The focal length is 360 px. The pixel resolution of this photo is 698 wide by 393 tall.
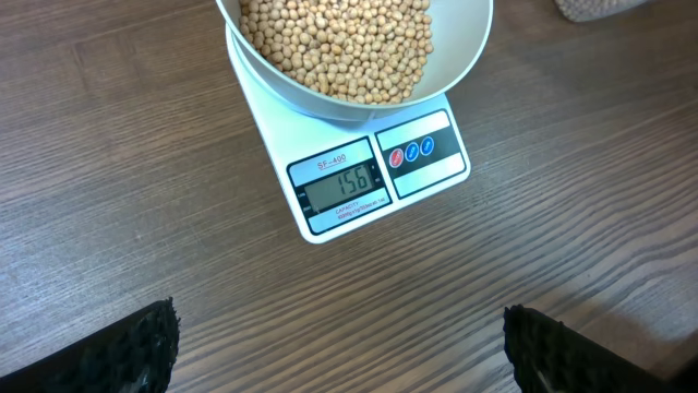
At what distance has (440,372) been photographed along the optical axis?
0.914 feet

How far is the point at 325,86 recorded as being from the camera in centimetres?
22.6

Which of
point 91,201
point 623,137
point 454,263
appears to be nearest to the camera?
point 91,201

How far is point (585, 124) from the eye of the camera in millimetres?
350

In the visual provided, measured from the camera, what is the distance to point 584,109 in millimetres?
352

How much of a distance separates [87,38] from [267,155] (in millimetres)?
153

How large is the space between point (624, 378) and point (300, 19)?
0.246m

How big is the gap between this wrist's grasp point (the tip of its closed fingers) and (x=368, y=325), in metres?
0.188

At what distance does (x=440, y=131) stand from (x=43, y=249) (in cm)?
29.3

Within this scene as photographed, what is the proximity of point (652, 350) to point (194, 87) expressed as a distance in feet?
1.526

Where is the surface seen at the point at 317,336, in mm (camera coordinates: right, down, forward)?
(-24, 103, 261)

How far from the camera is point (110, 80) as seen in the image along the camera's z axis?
0.254 metres

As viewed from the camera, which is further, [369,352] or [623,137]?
[623,137]

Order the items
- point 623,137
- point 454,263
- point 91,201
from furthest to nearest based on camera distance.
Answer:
point 623,137 > point 454,263 > point 91,201

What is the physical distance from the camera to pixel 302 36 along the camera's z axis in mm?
230

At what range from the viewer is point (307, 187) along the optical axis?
256 mm

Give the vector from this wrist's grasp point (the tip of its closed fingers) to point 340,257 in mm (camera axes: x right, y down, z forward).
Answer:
(-6, 12, 178)

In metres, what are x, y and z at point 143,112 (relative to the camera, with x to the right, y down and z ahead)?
(-0.151, -0.061, 0.256)

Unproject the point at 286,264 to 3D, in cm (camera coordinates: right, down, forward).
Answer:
(-4.7, 5.0, 26.3)

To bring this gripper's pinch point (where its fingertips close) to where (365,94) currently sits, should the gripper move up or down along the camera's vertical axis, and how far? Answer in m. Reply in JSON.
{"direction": "up", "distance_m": 0.102}

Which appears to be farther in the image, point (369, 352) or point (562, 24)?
point (562, 24)

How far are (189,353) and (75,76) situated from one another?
210 millimetres

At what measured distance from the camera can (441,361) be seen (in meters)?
0.280

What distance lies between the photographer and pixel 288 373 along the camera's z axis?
0.252 meters

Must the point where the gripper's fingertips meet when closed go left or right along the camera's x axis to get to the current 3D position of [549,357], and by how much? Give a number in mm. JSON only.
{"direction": "right", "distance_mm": 46}

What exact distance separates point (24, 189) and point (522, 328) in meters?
0.298

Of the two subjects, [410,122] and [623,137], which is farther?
[623,137]
